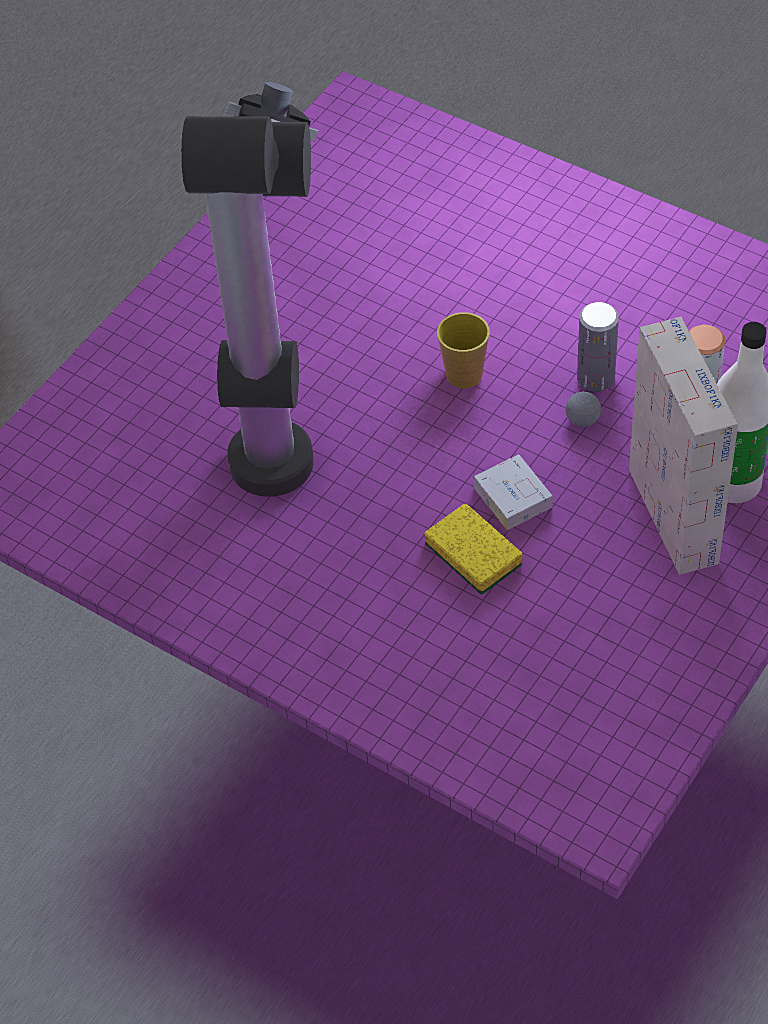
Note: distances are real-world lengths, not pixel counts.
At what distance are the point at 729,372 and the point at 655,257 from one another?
47.1 cm

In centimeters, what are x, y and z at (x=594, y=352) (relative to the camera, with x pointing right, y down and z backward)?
(28.7, -21.7, -285.9)

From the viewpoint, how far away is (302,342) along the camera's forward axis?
3011mm

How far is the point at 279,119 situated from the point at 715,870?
1.326 meters

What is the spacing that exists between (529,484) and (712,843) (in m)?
0.738

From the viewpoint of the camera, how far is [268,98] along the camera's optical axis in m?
2.810

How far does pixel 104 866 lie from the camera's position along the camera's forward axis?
3.224m

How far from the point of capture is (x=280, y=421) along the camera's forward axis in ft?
9.074

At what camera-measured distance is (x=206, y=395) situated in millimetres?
2959

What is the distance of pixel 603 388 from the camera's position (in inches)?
114.97

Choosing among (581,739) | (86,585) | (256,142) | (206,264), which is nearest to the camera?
(256,142)

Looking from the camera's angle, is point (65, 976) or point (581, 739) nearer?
point (581, 739)

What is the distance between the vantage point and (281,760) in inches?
130.80

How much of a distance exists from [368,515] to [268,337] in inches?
12.37

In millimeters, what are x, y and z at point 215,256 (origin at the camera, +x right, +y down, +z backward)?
(-204, -309, -2541)

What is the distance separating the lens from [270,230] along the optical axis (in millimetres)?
3150

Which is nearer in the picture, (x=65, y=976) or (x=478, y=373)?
(x=478, y=373)
